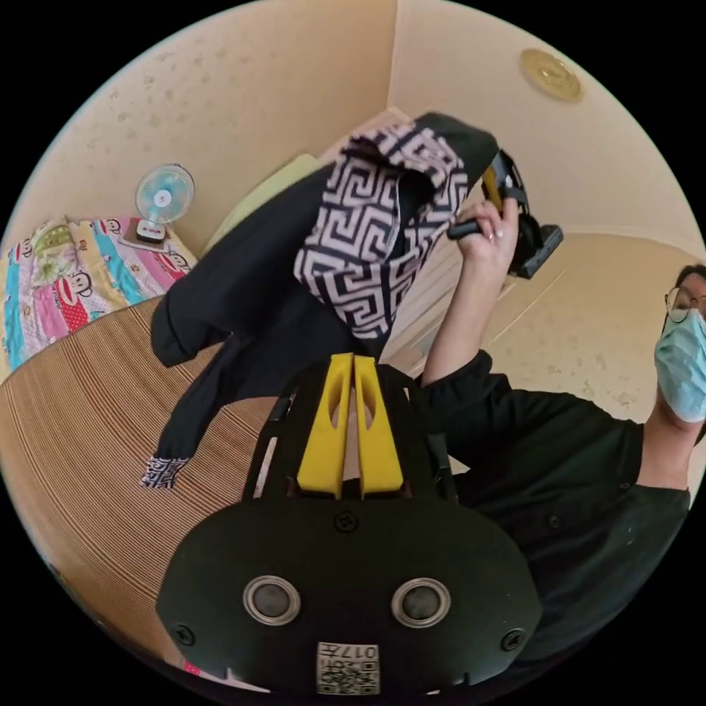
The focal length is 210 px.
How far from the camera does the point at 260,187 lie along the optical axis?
1.54 m

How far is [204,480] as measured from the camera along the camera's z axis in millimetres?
463
